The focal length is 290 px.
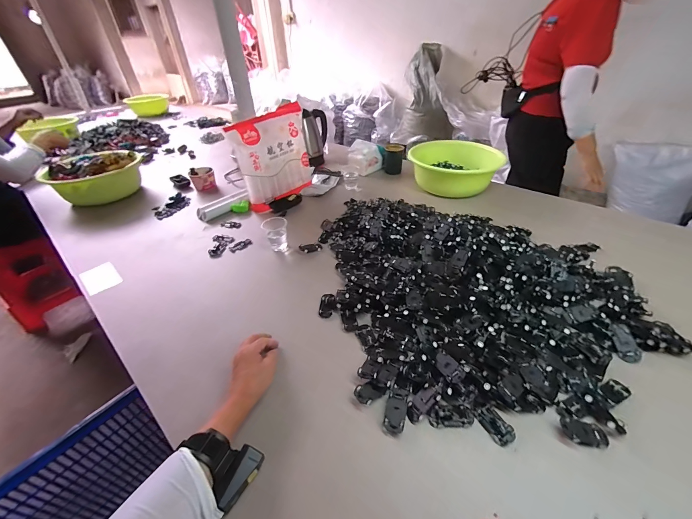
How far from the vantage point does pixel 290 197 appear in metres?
0.990

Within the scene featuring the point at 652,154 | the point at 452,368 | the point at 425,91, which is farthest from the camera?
the point at 425,91

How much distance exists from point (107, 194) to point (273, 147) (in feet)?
2.181

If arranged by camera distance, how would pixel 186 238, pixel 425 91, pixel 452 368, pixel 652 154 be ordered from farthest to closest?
pixel 425 91 > pixel 652 154 > pixel 186 238 > pixel 452 368

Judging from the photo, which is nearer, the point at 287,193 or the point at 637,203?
the point at 287,193

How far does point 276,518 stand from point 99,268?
0.748 metres

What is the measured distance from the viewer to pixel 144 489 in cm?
32.7

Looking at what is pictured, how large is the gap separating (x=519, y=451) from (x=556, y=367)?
15.9cm

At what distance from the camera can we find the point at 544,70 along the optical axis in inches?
47.42

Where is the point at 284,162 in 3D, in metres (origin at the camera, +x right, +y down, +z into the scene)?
(-0.208, -0.331, 0.996)

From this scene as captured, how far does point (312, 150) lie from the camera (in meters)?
1.266

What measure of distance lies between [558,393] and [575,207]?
91.9cm

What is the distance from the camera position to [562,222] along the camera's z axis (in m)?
1.141

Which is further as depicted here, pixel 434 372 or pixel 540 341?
pixel 540 341

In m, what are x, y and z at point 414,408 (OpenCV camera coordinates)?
(0.106, 0.230, 0.451)

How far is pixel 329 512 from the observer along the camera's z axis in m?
0.389

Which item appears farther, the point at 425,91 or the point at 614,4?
the point at 425,91

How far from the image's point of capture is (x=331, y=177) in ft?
3.792

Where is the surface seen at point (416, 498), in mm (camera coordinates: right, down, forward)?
(94, 317, 389)

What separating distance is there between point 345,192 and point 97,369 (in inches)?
52.92

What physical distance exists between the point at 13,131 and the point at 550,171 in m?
2.673

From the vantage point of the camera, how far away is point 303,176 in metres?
1.092

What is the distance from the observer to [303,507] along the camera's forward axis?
0.390m
